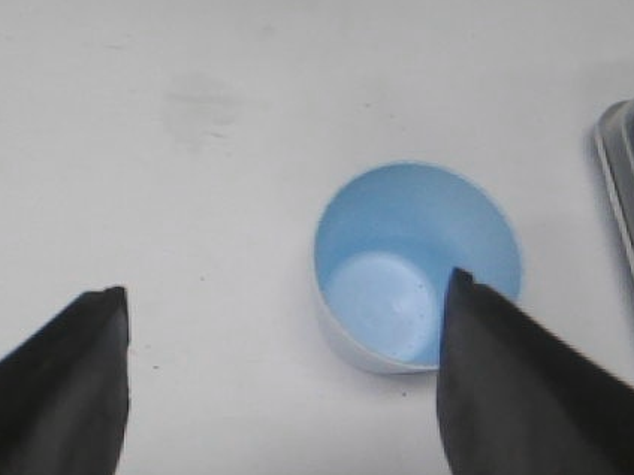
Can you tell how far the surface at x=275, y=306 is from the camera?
That's 33.5 centimeters.

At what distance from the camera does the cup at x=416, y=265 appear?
34.4 centimeters.

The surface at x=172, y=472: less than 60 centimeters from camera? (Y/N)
Y

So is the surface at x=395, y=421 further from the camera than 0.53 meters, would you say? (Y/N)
N

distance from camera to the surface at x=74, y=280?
About 32.9 centimeters.

